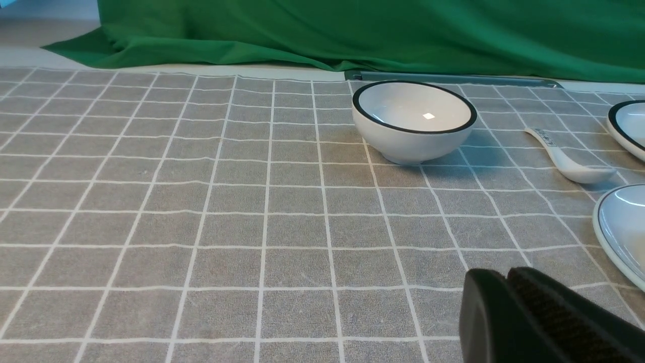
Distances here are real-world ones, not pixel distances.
<question>Quick check: how far is the spot at (191, 124) from the spot at (472, 97)? Use a full sentence.</question>
<answer>The distance separating the spot at (191, 124) and the spot at (472, 97) is roughly 0.341 m.</answer>
<question>Need the farther of the spot at (171, 43) and the spot at (451, 299) from the camera. Use a full sentence.</question>
<answer>Given the spot at (171, 43) and the spot at (451, 299), the farther one from the lens is the spot at (171, 43).</answer>
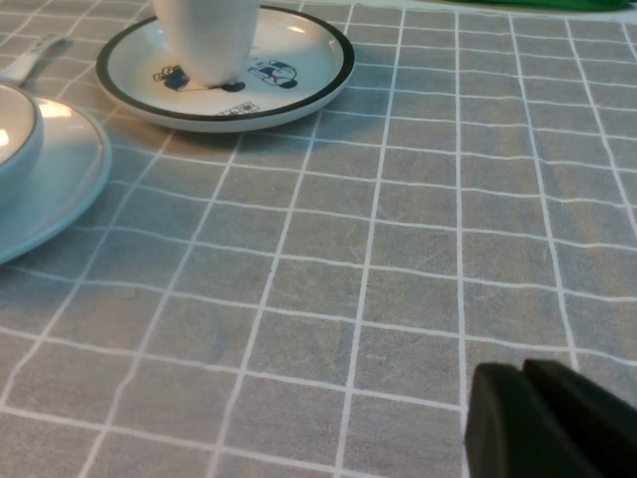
<question>Quick check: how far is the spot at (151, 366) from the spot at (16, 195)? Use a full sentence.</question>
<answer>The distance separating the spot at (151, 366) and the spot at (16, 195) is roughly 0.146 m.</answer>
<question>Need the farther of the spot at (151, 366) and the spot at (479, 263) from the camera. Use a full sentence.</question>
<answer>Given the spot at (151, 366) and the spot at (479, 263), the farther one from the lens is the spot at (479, 263).</answer>
